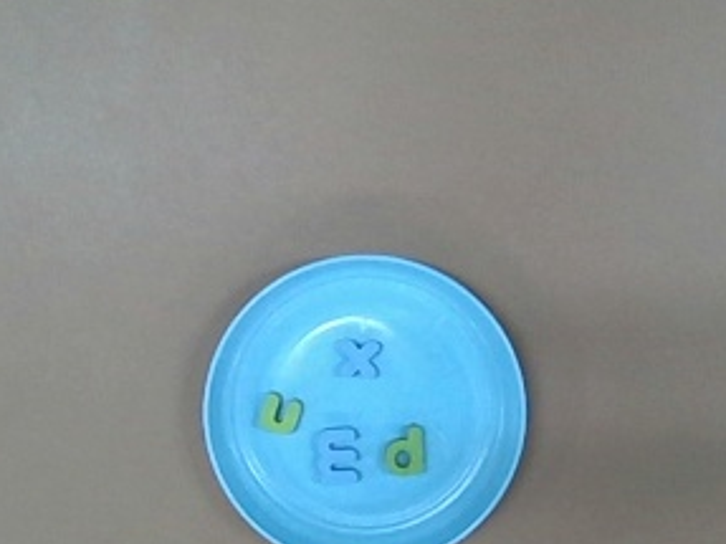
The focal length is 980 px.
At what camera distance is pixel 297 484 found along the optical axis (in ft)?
2.052

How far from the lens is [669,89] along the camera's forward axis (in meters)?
0.614

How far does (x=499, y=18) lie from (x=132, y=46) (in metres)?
0.226

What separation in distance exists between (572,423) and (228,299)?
0.770ft

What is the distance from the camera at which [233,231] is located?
2.043ft

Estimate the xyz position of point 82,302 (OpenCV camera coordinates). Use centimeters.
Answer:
(-17.7, 2.0, 62.7)

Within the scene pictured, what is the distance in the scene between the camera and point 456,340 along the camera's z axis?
0.619 meters

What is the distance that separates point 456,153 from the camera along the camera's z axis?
0.618 m

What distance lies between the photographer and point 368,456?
62.4 centimetres

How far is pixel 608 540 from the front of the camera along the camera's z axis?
0.630 metres

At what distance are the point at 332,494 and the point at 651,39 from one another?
0.350m

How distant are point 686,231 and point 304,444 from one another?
27.8 cm

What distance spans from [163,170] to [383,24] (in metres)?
0.164

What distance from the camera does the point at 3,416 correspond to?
631 mm

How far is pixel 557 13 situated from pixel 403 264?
7.18 inches

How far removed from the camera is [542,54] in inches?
24.16

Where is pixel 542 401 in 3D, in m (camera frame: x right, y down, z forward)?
(0.116, 0.084, 0.626)

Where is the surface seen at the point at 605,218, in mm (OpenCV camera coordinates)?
(154, -33, 619)
